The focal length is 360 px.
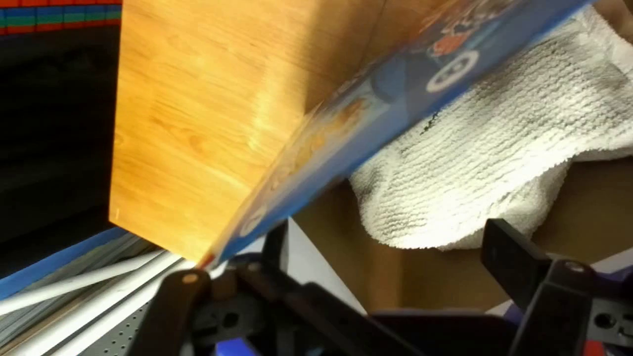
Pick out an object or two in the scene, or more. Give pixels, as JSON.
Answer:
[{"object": "cream cloth towel", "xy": [500, 134]}]

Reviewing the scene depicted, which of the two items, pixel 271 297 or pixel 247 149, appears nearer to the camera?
pixel 271 297

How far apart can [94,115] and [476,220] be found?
1.936 feet

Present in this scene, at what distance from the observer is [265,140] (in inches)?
14.10

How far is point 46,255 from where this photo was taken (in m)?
0.567

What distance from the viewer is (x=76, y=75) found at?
0.588 m

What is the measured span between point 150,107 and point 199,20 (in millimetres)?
113

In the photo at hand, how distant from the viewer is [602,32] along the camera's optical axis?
0.699ft

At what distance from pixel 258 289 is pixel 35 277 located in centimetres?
98.4

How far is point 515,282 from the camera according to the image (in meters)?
0.134

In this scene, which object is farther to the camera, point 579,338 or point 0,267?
point 0,267

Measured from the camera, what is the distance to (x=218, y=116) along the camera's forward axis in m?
0.360

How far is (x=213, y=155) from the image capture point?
38.6cm

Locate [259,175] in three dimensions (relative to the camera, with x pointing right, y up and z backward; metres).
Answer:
(-0.061, 0.005, -0.381)

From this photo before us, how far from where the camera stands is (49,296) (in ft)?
2.821

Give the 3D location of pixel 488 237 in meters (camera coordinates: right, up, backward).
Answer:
(0.073, -0.024, -0.155)

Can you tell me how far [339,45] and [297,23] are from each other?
38 mm

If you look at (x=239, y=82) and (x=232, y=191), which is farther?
(x=232, y=191)
